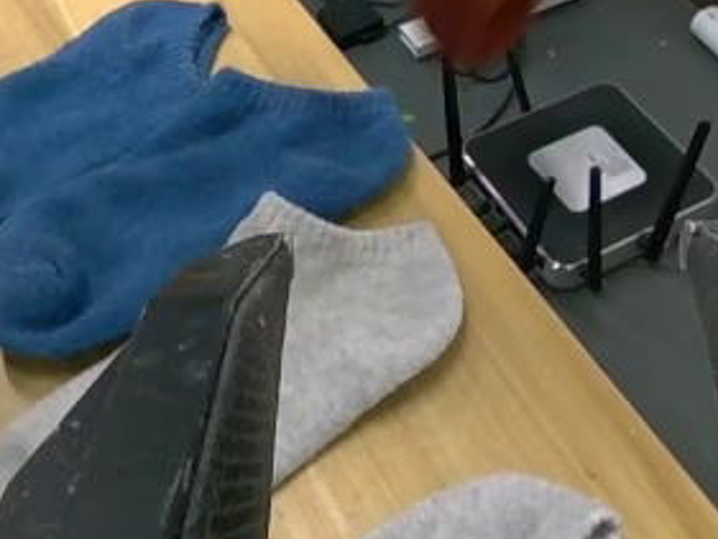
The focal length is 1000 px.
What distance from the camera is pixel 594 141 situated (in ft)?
3.963

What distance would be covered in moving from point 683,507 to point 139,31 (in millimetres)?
308

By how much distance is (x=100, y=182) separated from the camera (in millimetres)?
394

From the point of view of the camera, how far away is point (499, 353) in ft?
1.114

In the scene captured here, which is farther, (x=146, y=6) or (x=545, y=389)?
(x=146, y=6)

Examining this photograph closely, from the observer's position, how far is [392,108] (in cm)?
40.1

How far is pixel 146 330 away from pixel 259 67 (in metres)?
0.377

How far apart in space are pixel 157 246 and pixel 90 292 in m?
0.030

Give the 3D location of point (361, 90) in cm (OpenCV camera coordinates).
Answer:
(0.1, -7.4, 40.6)

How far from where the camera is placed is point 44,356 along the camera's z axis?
1.149ft

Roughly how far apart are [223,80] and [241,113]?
0.66 inches

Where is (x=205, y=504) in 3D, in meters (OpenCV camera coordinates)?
(-0.010, 0.015, 0.068)

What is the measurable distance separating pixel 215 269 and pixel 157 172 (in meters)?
0.317

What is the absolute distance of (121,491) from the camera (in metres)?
0.066

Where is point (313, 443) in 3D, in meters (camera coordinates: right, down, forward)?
(-0.014, 0.055, 0.328)

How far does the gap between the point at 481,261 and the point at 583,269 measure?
0.777 metres

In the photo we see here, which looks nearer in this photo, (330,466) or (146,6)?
(330,466)

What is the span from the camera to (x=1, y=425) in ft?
1.140

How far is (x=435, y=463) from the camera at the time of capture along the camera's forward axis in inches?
12.78

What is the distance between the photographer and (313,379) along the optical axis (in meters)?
0.338
